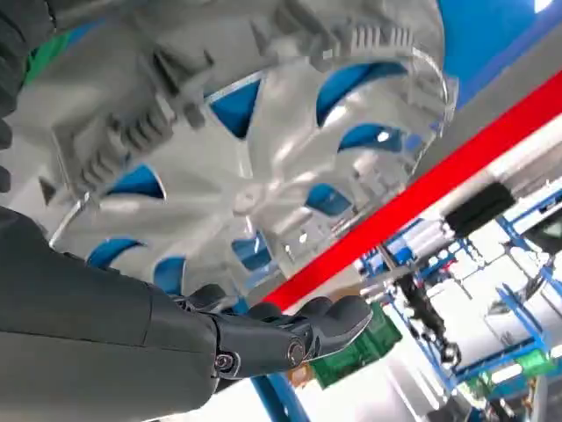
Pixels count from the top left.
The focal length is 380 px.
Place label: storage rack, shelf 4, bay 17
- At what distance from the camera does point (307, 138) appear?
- 32.7 centimetres
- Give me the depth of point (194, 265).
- 41.0 centimetres
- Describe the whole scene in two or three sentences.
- A dark robotic hand is next to a large silver-grey plastic wheel cover, with a blue surface showing through its openings. A red strip runs diagonally across the view, and behind it is a bright workspace with blue frames and green containers. The camera is tilted, so the background appears at an angle.
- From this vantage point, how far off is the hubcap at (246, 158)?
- 29.7 centimetres
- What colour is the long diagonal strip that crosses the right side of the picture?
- Bright red
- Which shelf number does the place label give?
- Shelf 4
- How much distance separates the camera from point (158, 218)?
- 30.0 centimetres
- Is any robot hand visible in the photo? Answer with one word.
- Yes
